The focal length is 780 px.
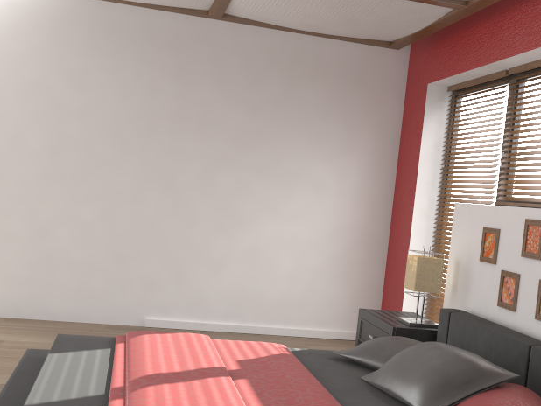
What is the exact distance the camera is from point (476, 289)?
4.46 metres

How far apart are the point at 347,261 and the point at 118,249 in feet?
5.96

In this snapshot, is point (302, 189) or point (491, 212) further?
point (302, 189)

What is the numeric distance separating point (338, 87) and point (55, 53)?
2.17 meters

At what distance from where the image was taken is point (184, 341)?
3.81 m

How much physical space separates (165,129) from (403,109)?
6.36ft

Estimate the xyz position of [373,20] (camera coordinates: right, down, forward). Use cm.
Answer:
(68, -120, 508)

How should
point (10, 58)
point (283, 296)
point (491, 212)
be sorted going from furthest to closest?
point (283, 296) → point (10, 58) → point (491, 212)

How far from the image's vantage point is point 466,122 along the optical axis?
18.7 ft

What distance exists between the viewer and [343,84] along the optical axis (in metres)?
6.30

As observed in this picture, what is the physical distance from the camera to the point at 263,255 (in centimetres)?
622

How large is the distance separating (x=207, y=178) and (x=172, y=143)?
0.38 metres

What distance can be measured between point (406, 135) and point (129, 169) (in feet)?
7.22

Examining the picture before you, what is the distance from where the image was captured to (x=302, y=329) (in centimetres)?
629

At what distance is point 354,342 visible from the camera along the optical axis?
627 cm

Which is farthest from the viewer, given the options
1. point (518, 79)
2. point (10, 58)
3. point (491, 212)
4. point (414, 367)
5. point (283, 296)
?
point (283, 296)

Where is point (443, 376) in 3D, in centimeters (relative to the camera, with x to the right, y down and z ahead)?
(69, 70, 305)

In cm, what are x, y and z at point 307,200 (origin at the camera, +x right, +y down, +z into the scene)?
(30, -2, 627)

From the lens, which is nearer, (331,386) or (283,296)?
(331,386)

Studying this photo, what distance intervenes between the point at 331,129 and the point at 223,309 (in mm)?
1685

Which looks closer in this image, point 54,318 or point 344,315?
point 54,318

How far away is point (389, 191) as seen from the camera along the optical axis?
6.40 meters

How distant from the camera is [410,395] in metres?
3.09
